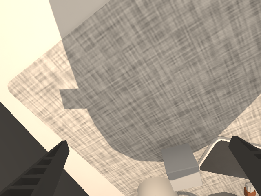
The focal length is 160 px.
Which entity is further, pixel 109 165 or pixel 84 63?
pixel 109 165

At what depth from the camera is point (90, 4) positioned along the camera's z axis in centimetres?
16.5

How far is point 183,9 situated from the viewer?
16.6cm

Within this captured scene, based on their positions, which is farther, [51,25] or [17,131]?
[17,131]

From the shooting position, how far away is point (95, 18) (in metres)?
0.170

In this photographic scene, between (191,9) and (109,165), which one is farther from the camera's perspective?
(109,165)

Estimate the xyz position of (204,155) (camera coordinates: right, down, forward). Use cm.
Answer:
(12.1, 9.4, 25.6)

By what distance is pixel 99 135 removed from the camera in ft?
0.804

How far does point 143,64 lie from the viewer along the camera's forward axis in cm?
19.3

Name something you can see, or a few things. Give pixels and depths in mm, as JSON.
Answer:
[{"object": "plug", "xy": [249, 190], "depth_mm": 293}, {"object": "cube", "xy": [181, 167], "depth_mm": 218}, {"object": "phone", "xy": [222, 159], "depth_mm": 257}]

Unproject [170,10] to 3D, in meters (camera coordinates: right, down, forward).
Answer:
(0.043, -0.092, 0.166)

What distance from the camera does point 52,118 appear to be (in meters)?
0.230

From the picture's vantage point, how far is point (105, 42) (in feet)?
0.595

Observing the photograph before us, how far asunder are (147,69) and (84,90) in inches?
3.46

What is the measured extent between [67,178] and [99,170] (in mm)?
369

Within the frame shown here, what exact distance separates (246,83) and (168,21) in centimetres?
13.0

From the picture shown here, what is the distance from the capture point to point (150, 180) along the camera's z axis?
288mm

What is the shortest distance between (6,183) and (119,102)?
1.257 feet
